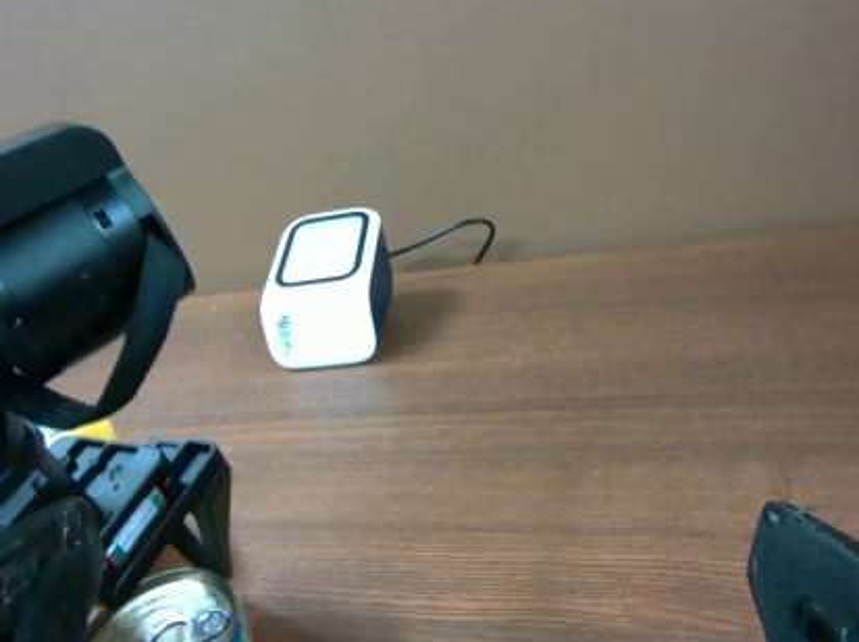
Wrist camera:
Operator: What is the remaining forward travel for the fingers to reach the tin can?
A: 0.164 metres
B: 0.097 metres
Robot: B
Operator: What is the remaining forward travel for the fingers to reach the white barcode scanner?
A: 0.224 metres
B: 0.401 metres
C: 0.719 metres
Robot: B
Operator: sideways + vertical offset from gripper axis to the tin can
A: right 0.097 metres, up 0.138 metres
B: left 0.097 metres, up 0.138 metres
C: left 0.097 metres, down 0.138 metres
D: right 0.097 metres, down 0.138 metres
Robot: C
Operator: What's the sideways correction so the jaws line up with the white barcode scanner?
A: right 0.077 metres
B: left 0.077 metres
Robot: B
